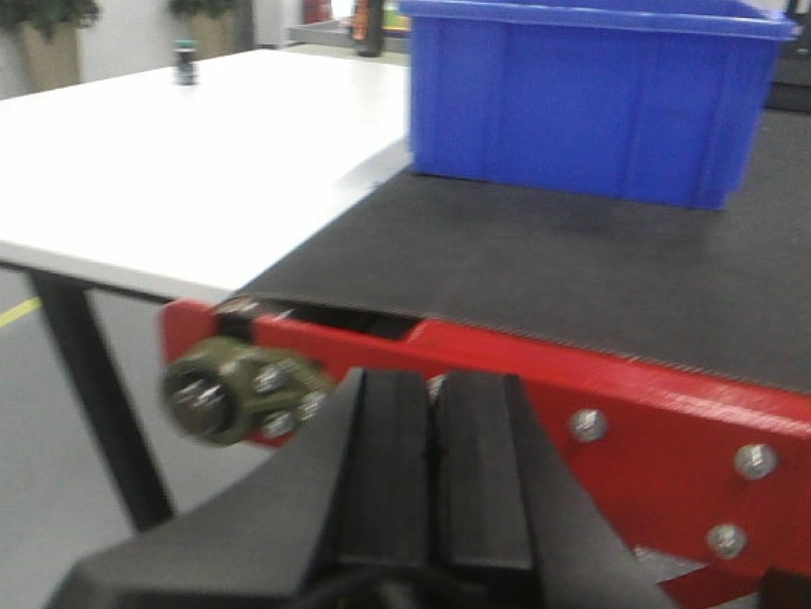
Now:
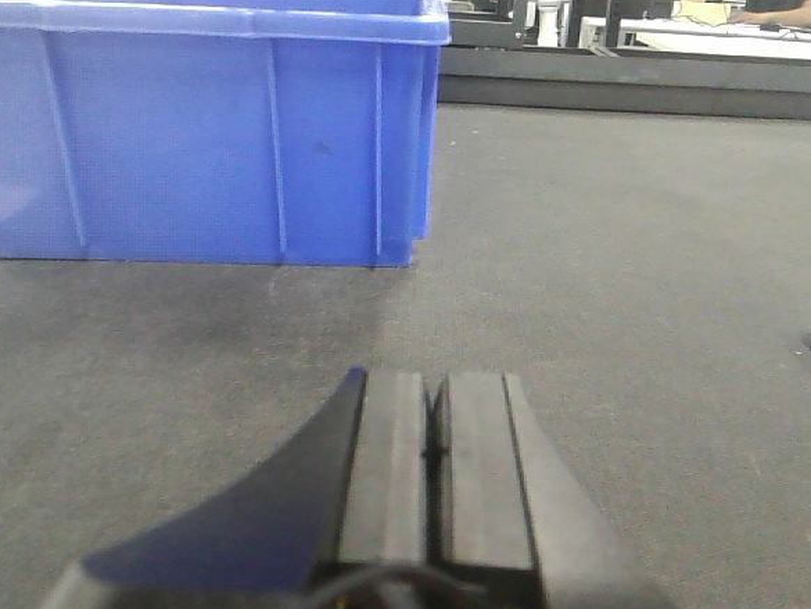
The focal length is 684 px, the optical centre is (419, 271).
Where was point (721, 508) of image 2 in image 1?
out of view
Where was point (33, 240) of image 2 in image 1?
[457, 165]
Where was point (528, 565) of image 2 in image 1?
on the gripper
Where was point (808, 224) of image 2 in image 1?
out of view
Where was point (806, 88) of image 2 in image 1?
out of view
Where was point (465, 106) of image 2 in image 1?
hidden
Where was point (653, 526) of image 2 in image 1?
out of view
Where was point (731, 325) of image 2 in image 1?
out of view
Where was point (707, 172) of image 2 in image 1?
out of view
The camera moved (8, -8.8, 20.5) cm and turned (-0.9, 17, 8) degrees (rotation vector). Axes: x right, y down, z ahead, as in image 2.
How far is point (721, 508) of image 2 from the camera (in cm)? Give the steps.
Match in image 1: out of view, so can't triangulate
Estimated depth ≈ 29.2 cm
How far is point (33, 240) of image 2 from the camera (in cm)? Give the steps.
Match in image 1: (457, 165)
Lens distortion: small
Without the rotation = (457, 165) rotated by (0.9, -17, -8) degrees = (234, 161)
Shift in x = 234 − 33 = 201 px
Pixels from centre = 234 − 419 = -185 px
Depth = (focal length × move right − pixels from centre × move ahead) / shift = (684 × 8 − (-185) × 20.5) / 201 = (5472 − (-3792.5)) / 201 = 9264.5 / 201 = 46.1 cm
